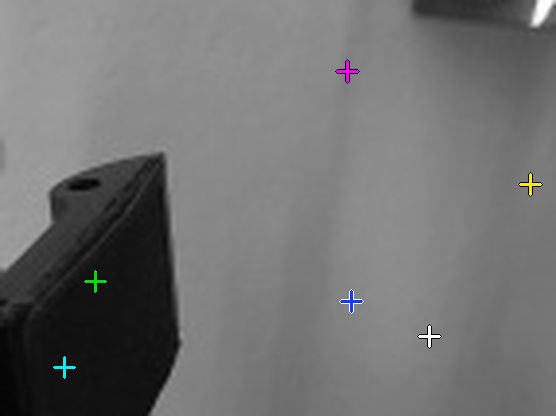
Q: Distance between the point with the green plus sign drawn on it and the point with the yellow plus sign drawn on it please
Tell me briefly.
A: Roughly 9 cm.
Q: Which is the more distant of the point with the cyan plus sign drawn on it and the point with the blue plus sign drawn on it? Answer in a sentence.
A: The point with the blue plus sign drawn on it is the farther one.
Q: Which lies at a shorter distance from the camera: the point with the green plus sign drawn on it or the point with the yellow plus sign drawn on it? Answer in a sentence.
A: The point with the green plus sign drawn on it sits closer.
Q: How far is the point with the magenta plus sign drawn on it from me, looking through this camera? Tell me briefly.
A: Looks like 15 cm.
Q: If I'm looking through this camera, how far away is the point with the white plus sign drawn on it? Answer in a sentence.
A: I'd say 16 cm.
